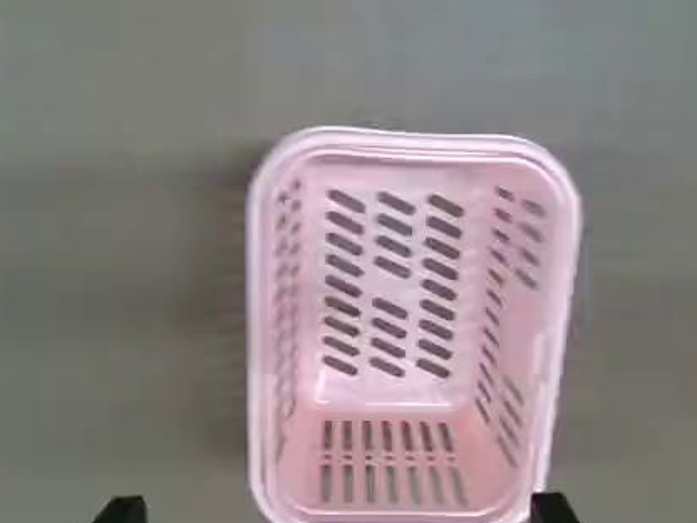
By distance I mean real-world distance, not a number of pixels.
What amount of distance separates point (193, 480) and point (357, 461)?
0.182m

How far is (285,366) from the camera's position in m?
0.481

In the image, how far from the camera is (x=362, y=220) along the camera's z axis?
54.2 cm

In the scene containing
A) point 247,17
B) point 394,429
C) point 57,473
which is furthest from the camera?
point 57,473

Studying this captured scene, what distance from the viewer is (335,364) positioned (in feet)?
1.887

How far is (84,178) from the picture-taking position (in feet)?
1.756

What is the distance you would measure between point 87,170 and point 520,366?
1.219ft

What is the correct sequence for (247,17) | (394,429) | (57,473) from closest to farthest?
1. (247,17)
2. (394,429)
3. (57,473)

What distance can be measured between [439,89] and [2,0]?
1.114 feet

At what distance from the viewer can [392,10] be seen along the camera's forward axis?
50.4cm

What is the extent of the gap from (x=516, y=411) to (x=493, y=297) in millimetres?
98

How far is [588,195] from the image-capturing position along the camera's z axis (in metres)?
0.539

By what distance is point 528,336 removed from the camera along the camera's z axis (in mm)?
436

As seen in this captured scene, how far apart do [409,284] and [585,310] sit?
160mm

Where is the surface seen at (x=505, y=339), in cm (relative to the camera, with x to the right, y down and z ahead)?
(11.9, 5.9, 48.5)

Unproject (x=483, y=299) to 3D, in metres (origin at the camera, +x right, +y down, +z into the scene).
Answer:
(0.115, 0.032, 0.548)

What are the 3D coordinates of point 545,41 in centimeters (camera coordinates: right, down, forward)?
(15.7, -17.5, 50.9)

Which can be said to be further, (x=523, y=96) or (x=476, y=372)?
(x=476, y=372)

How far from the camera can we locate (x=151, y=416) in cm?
58.8

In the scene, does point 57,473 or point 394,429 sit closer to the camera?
point 394,429

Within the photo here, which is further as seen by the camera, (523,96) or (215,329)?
(215,329)

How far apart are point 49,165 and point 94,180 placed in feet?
0.121

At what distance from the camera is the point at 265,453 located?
433mm
